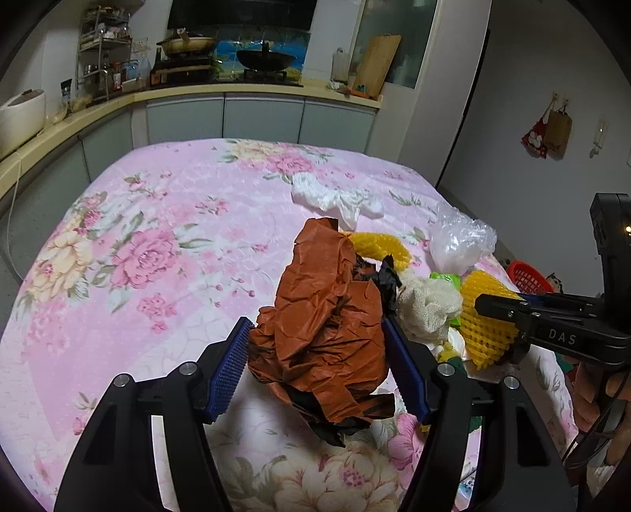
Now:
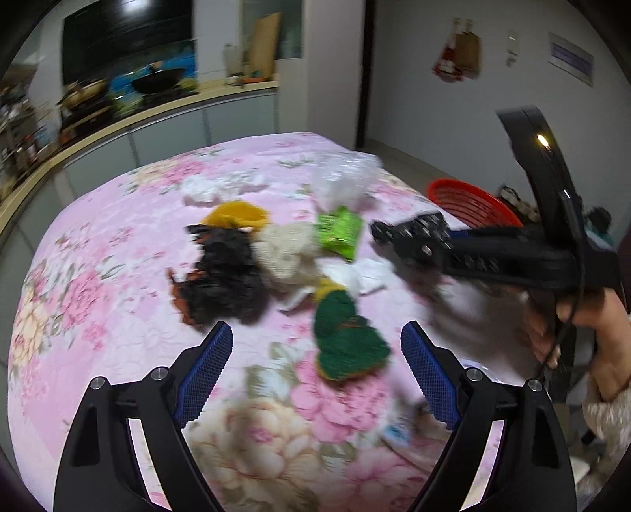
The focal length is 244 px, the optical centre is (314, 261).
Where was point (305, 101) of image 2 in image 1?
[404, 133]
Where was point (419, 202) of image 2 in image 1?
[506, 282]
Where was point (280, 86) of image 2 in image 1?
[382, 109]
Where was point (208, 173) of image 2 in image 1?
[318, 176]
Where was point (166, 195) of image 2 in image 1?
[270, 182]
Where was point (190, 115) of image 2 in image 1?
[289, 106]
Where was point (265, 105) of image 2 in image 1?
[362, 122]
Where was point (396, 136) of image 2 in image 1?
[468, 192]
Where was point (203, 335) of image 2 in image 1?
hidden
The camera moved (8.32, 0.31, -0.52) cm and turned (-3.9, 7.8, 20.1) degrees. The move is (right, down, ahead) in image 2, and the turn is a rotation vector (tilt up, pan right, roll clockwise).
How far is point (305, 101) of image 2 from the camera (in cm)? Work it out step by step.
Match in image 1: (404, 133)
Lens distortion: too large to triangulate
Depth ≈ 89.8 cm
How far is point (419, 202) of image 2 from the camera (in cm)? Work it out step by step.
Match in image 1: (506, 282)
Lens distortion: too large to triangulate
Depth ≈ 29.7 cm
